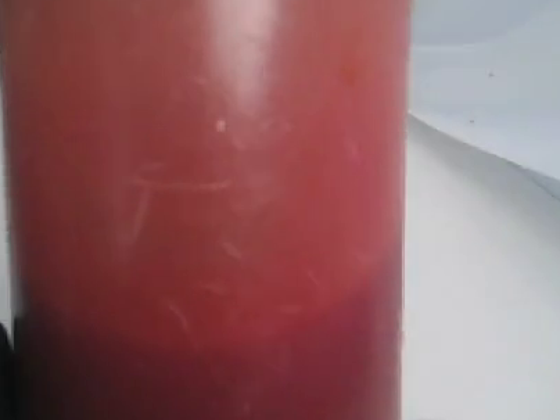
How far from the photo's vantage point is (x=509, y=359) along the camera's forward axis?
416 mm

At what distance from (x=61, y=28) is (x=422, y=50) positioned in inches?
23.91

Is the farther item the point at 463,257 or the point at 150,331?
the point at 463,257

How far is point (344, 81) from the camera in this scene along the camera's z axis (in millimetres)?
92

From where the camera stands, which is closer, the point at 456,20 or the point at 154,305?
the point at 154,305

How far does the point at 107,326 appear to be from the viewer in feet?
0.303

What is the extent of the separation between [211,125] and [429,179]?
0.519 metres

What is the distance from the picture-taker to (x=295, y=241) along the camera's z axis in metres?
0.092

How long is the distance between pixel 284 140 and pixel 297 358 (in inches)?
1.19

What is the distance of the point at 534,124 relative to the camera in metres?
0.516

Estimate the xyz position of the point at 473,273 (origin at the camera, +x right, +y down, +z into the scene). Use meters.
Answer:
(0.137, 0.045, 0.483)

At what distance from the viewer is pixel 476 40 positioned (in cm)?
57.9

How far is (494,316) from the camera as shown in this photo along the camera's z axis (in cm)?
44.7

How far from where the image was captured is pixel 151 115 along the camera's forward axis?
0.283 ft

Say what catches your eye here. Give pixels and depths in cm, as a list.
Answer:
- bottle (204, 187): 8.8 cm

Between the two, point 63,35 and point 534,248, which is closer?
point 63,35

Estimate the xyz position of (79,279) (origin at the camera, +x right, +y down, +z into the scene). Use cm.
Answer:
(-2.7, 0.9, 9.3)

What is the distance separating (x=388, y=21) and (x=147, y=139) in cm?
3.8
